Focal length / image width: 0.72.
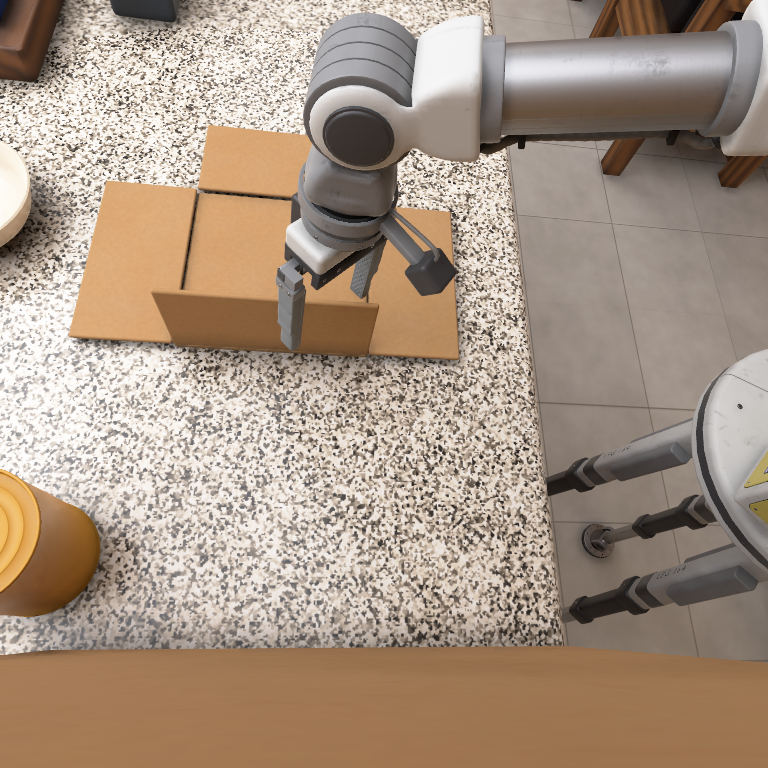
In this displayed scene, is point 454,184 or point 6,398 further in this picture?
point 454,184

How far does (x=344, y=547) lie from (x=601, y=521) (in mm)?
1340

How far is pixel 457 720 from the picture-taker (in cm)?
13.2

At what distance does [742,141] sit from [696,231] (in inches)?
88.25

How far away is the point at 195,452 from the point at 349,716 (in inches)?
19.46

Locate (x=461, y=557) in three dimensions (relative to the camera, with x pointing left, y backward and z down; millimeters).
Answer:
(-81, -589, 182)

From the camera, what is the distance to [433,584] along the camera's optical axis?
57.4 cm

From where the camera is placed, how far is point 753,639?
1.618 meters

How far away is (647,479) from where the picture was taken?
1769 millimetres

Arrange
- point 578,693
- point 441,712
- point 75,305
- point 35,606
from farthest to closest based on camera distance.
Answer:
point 75,305 → point 35,606 → point 578,693 → point 441,712

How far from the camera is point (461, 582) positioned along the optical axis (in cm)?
57.9

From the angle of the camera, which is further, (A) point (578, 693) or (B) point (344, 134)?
(B) point (344, 134)

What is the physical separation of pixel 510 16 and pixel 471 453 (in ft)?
8.771

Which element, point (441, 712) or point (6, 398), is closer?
point (441, 712)

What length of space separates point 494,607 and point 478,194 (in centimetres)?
53.9

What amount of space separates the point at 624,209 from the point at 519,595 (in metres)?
2.027

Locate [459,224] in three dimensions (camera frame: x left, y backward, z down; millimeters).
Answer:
(-102, -762, -216)

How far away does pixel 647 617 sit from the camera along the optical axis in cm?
160.1

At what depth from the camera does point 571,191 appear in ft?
7.238

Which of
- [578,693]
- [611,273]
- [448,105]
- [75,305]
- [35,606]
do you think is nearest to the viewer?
[578,693]

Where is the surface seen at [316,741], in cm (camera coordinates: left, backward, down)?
(1.3, -10.9, 6.9)

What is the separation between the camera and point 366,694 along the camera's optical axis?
0.592 ft

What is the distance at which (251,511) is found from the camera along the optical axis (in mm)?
578
